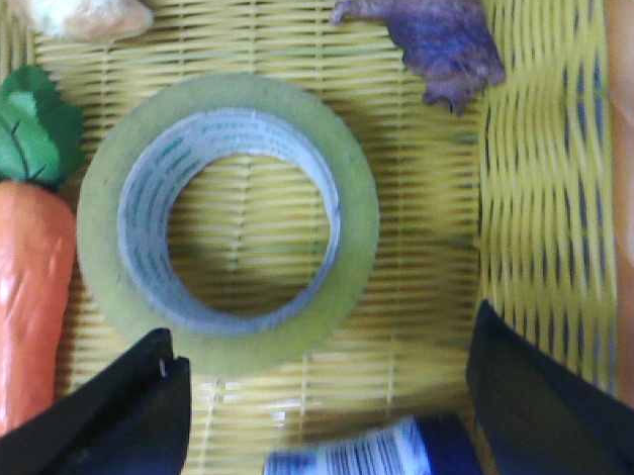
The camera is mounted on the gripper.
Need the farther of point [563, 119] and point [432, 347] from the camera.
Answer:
Point [432, 347].
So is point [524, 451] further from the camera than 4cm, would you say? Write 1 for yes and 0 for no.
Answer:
1
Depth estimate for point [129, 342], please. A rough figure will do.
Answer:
Looks like 18cm.
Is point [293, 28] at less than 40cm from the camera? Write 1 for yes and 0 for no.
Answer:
1
